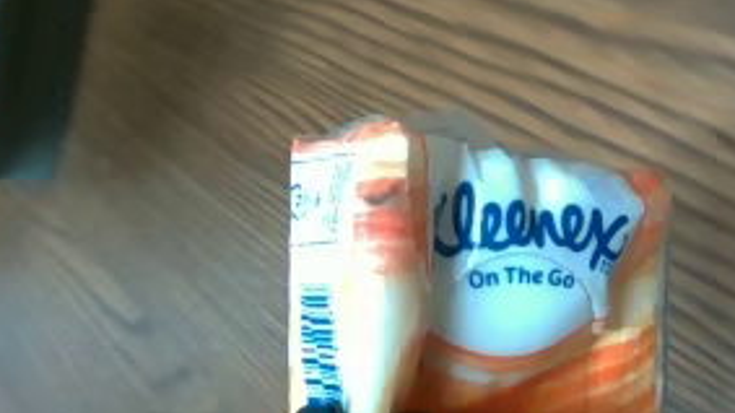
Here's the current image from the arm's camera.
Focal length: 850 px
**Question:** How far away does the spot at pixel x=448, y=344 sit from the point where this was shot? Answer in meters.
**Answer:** about 0.094 meters

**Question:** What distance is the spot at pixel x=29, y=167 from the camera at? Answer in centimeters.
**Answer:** about 42.1 centimeters

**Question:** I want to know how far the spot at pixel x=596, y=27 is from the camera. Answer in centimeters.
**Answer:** about 18.5 centimeters

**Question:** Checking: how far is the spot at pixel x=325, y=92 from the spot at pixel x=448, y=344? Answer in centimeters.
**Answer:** about 17.4 centimeters

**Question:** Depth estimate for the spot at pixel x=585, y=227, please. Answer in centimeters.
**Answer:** about 9.8 centimeters

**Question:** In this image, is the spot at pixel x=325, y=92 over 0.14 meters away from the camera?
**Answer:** yes

